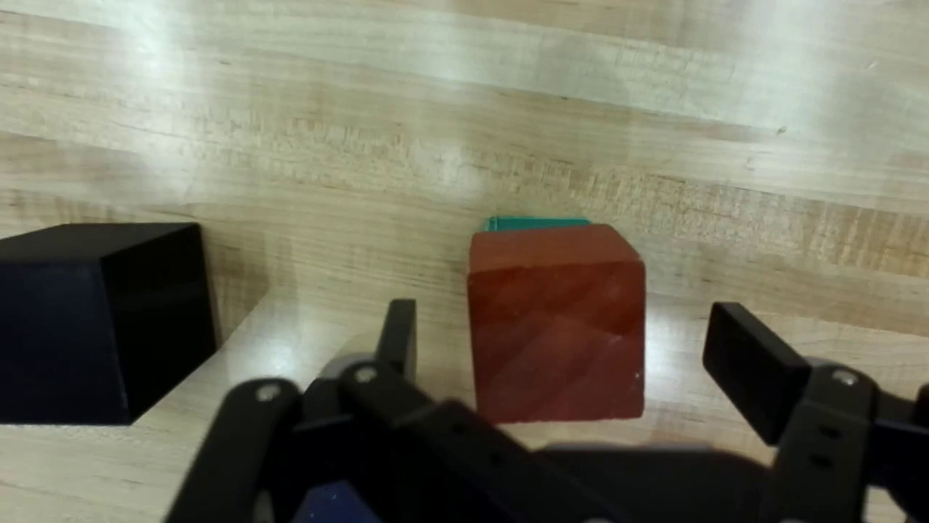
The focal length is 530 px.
[request] Judging by the image, how wide do you think the orange block at (557, 341) is?
a) 1.3 cm
b) 2.5 cm
c) 4.7 cm
[reply] c
[request] Camera-to-orange block at (557, 341) range?
a) 3.1 cm
b) 5.2 cm
c) 14.5 cm
d) 8.7 cm
[reply] c
[request] What is the depth value of the black block at (72, 327)?
a) 38.1 cm
b) 75.7 cm
c) 150.5 cm
d) 19.1 cm
[reply] d
